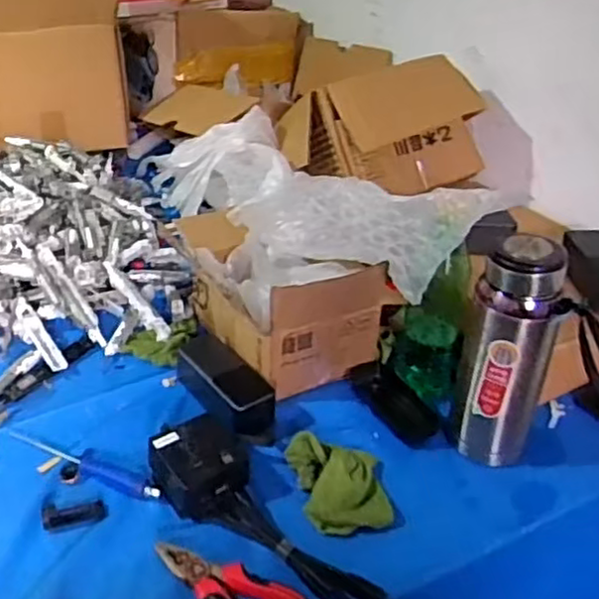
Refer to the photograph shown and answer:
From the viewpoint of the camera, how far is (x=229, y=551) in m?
0.645

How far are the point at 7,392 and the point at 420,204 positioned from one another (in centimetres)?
50.8

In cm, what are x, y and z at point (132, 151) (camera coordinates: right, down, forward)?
(-35.7, -31.8, 140.6)

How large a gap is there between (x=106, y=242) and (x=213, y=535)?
0.460m

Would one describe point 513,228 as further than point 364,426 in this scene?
Yes

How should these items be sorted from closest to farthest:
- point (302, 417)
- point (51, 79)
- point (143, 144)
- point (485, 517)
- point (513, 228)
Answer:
point (485, 517)
point (302, 417)
point (513, 228)
point (51, 79)
point (143, 144)

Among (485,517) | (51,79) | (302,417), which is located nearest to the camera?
(485,517)

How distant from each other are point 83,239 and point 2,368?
214mm

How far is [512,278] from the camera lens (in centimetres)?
66.0

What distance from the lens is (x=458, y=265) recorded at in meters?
0.764

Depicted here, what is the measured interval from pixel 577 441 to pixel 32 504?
56.9 centimetres

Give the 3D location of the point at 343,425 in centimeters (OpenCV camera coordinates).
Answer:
(4.4, 13.3, 77.1)

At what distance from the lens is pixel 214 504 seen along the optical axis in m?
0.665

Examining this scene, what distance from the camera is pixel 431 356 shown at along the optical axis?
787mm

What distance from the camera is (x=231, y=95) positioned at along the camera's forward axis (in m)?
1.174

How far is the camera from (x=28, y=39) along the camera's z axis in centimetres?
105.6

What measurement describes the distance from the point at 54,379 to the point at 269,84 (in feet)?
2.685

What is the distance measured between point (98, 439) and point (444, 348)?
39.6cm

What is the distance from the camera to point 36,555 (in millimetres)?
608

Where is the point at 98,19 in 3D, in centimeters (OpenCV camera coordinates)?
(-33.0, -46.3, 105.6)

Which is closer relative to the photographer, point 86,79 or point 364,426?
point 364,426

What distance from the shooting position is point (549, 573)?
0.991m
